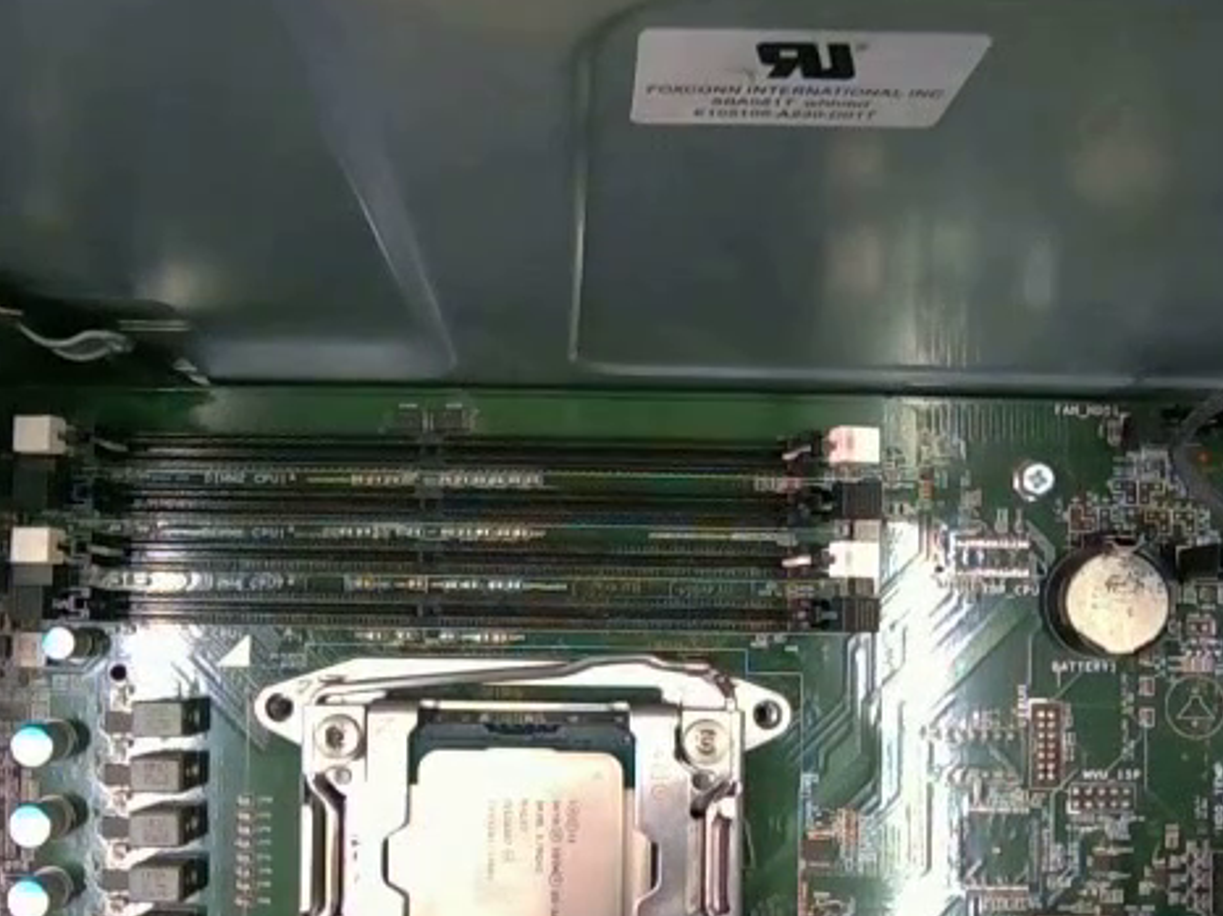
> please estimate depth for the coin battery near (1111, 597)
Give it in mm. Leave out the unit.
197
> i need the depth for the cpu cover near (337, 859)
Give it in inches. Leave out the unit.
7.7
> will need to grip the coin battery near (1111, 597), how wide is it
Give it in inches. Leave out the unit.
0.9
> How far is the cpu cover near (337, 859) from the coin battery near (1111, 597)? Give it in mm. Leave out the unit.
155
